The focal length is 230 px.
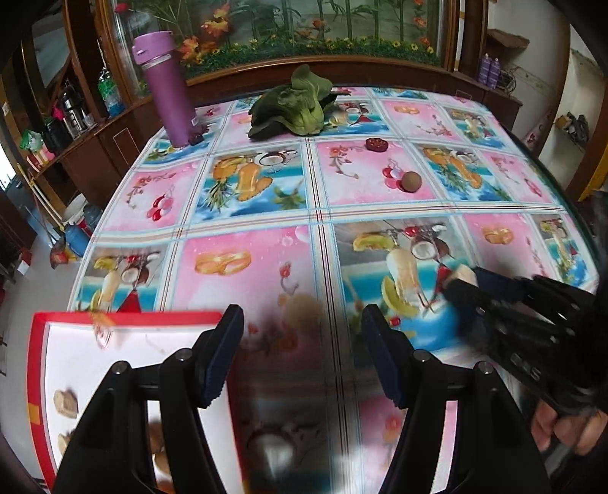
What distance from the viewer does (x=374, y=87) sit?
390mm

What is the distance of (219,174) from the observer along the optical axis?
0.268 m

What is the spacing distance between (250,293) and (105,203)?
1582mm

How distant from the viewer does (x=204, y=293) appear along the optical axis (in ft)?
0.587

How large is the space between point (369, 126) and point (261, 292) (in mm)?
300

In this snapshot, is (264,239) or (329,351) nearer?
(329,351)

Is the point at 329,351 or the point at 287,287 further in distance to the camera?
the point at 287,287

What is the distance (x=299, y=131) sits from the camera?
0.962 feet

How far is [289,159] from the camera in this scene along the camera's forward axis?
27.3cm

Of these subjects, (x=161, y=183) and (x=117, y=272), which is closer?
(x=117, y=272)

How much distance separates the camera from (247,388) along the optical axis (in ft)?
0.445

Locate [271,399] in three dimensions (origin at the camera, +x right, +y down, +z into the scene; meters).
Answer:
(-0.020, 0.098, 0.131)

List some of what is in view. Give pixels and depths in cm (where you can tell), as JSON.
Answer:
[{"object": "counter", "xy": [243, 213], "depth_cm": 22.5}, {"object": "blurred tan fruit", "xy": [300, 306], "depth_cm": 16.8}, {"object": "red-rimmed tray", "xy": [38, 342]}]

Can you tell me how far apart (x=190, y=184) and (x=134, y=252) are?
0.361 ft

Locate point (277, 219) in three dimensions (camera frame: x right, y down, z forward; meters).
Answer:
(-0.022, -0.029, 0.216)

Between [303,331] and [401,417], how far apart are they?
94 millimetres

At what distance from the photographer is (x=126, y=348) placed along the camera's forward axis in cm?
14.2

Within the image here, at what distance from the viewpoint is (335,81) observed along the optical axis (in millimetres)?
911
